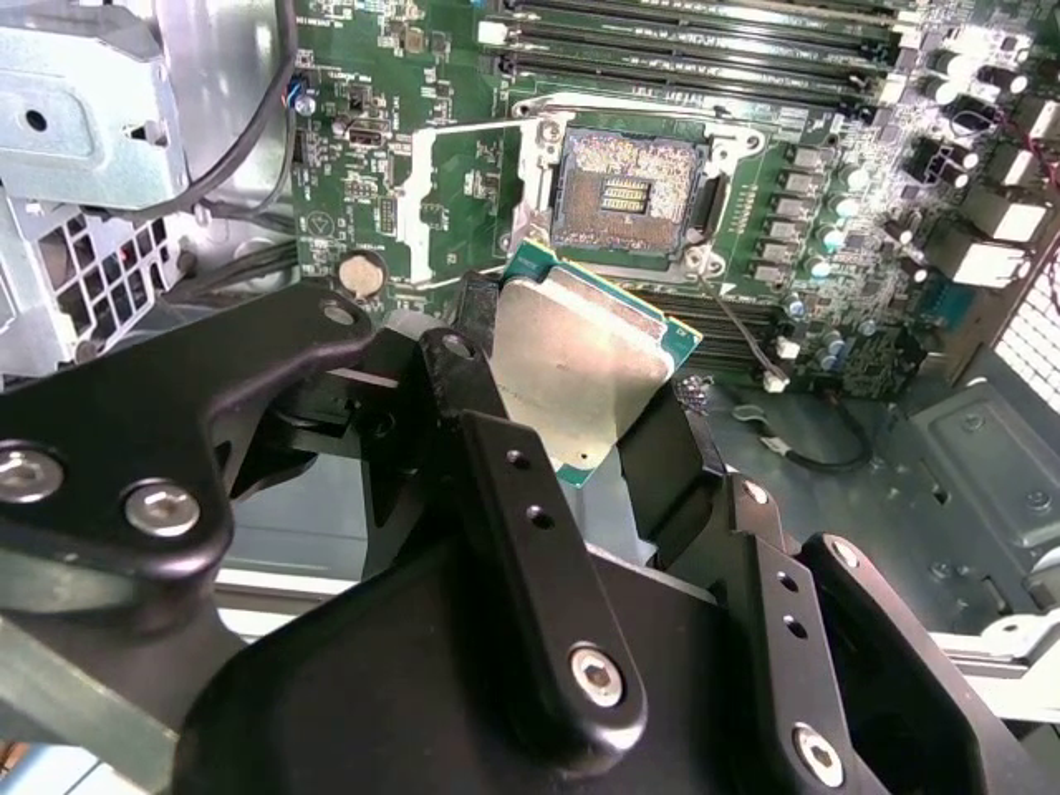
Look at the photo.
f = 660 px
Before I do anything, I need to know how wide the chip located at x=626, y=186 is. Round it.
6 centimetres

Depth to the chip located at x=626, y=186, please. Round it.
28 centimetres

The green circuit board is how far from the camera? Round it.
27 centimetres

